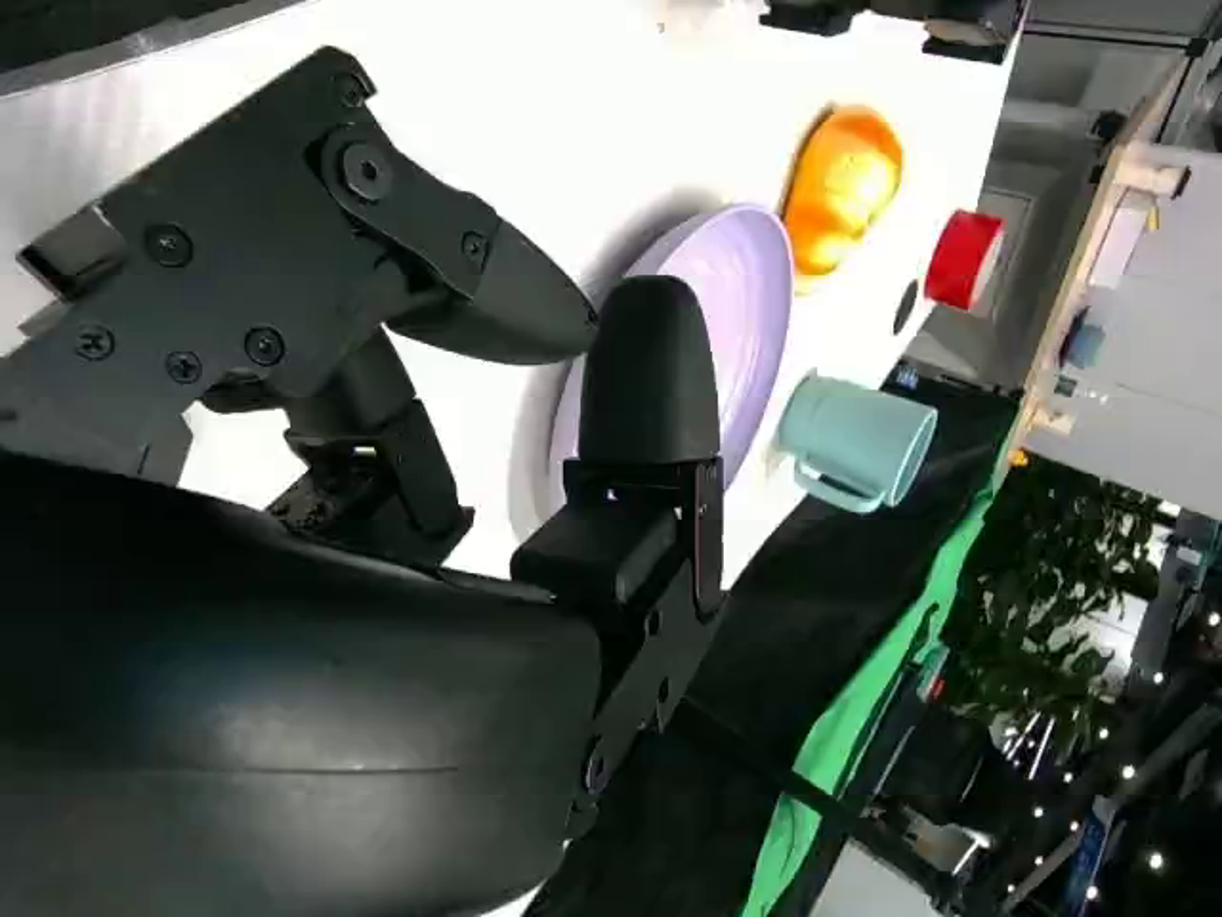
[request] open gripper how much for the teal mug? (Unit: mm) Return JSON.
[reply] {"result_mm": 113}
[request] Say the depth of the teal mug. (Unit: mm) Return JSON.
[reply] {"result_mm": 539}
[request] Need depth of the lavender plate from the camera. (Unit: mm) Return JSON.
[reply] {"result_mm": 408}
